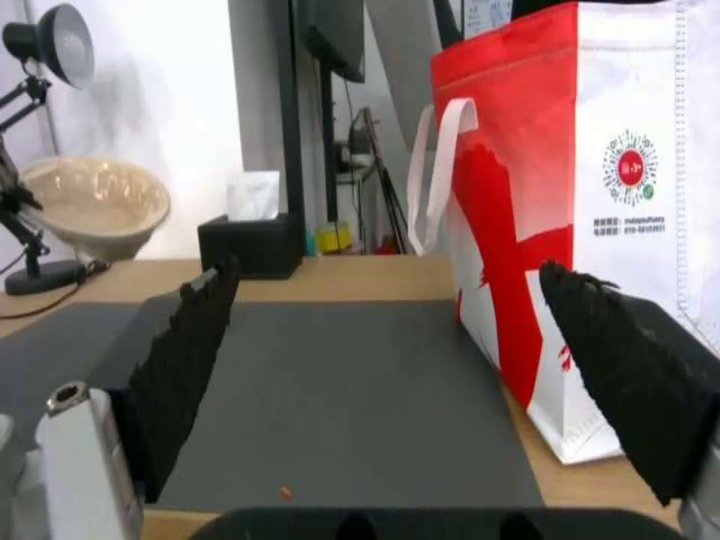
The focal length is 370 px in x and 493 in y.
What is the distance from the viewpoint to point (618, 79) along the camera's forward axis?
0.949ft

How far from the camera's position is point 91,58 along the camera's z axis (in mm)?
820

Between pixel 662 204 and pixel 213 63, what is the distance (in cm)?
91.2

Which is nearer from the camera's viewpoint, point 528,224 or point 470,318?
point 528,224

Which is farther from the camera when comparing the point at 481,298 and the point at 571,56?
the point at 481,298

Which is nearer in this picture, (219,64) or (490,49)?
(490,49)

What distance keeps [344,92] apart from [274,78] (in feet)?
6.048

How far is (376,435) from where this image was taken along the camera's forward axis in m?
0.368

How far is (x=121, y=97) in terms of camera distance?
3.044ft

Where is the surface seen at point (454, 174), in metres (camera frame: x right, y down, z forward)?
(0.102, -0.080, 0.396)

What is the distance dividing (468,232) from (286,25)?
783 millimetres

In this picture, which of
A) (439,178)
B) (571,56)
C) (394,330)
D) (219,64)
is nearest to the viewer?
(571,56)

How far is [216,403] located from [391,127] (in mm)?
2675

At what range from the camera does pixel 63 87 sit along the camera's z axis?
0.940 meters

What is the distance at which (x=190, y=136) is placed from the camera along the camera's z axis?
926mm

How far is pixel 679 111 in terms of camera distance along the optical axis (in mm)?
293

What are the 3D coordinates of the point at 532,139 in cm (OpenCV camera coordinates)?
(14.7, -8.5, 31.0)

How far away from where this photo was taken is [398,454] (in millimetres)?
346

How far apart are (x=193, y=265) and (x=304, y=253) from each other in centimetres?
28.4

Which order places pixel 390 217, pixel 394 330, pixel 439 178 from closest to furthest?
pixel 439 178, pixel 394 330, pixel 390 217

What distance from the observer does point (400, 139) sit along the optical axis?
9.507 feet

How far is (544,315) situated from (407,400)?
165 millimetres

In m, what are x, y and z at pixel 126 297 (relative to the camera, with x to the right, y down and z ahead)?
(-0.488, 0.040, 0.752)
